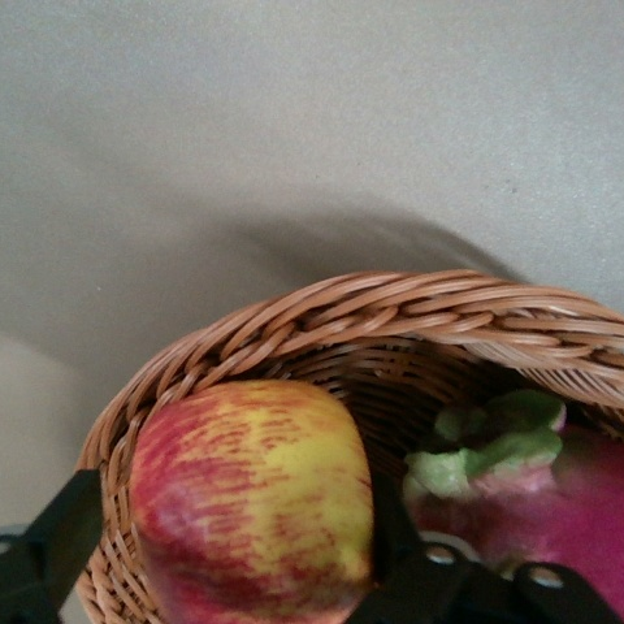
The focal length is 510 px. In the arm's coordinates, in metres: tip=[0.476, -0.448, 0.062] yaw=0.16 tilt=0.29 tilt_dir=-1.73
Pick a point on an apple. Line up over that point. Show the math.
Apple: at (251, 507)
Going straight down, the gripper lands at: (254, 401)
Error right in the image ≈ 0.013 m
Error up in the image ≈ 0.041 m (as if seen from straight overhead; perspective puts the point's pixel below the landing spot)
Image right, in the arm's axes = (cos(yaw), sin(yaw)) = (cos(0.16), sin(0.16)) = (0.987, 0.159)
Image up, in the arm's axes = (-sin(yaw), cos(yaw)) = (-0.159, 0.987)
Move = error right * image right + error up * image up = 0.013 * (0.987, 0.159) + 0.041 * (-0.159, 0.987) = (0.006, 0.043) m
Target = tip + move = (0.476, -0.448) + (0.006, 0.043) = (0.482, -0.405) m
Distance to move = sqrt(0.006^2 + 0.043^2) = 0.043 m
Lined up to begin with (within 0.02 m)? 0.043 >= 0.02, so no
